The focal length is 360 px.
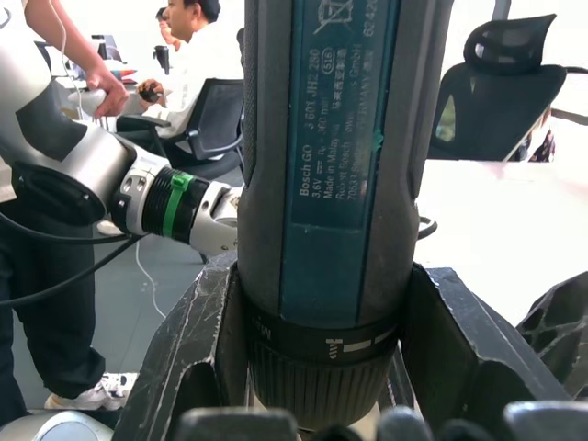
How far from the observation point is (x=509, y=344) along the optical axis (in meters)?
0.059

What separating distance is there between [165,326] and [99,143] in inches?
9.54

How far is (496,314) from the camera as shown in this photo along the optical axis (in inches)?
2.55

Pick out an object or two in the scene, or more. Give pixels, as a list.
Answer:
- office chairs (500, 83)

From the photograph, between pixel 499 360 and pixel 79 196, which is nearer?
pixel 499 360

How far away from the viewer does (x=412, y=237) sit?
0.229ft

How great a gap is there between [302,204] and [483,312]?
3.8cm

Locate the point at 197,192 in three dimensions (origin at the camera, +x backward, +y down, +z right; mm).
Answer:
(-269, -19, -73)

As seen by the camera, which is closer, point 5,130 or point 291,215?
point 291,215

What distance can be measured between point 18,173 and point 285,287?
0.265m

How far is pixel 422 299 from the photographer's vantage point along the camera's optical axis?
72mm

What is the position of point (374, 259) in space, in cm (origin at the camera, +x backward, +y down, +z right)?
(-6.7, 0.8, 1.5)

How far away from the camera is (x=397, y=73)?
58 mm

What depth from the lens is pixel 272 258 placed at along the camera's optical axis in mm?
68

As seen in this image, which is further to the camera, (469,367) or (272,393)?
(272,393)

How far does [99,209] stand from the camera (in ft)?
0.864

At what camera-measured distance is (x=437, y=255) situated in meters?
0.388
